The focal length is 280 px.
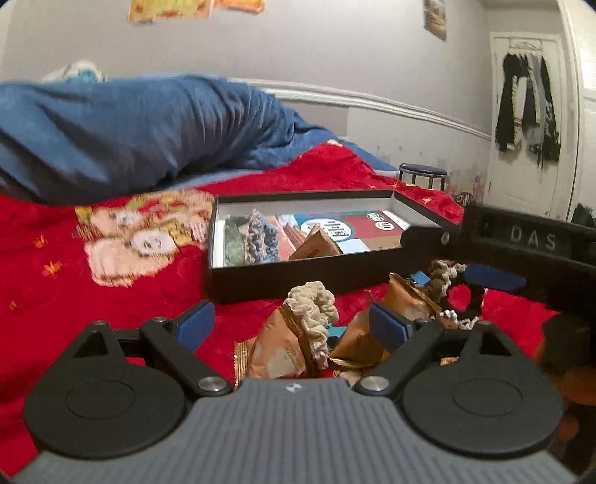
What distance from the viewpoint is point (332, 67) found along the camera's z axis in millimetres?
1307

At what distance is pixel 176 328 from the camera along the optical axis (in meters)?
0.095

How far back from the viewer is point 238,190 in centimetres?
59.3

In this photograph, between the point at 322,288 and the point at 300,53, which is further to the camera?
the point at 300,53

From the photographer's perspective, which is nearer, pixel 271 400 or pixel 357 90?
pixel 271 400

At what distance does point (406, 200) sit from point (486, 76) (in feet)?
9.444

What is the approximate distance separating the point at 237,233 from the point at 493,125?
10.358ft

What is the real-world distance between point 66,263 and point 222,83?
2.030 feet

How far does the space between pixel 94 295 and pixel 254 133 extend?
718mm

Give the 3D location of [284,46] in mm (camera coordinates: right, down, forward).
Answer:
(-54, -950, 1152)

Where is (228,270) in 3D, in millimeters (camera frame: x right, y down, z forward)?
(-58, 29, 237)

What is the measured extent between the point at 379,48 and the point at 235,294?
5.806 feet

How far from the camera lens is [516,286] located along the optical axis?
16.6 centimetres

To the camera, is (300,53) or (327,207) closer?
(327,207)

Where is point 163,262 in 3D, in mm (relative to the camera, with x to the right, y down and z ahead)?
(-154, 30, 299)

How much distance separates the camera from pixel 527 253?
0.279 feet

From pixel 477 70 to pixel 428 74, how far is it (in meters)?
0.942

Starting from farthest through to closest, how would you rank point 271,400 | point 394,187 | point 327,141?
point 327,141
point 394,187
point 271,400

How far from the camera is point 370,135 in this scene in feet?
5.163

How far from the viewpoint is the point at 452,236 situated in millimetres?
124

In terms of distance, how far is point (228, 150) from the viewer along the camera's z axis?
0.790 m

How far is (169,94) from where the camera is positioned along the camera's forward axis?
541 millimetres

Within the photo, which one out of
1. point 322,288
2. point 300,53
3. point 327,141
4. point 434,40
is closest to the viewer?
point 322,288
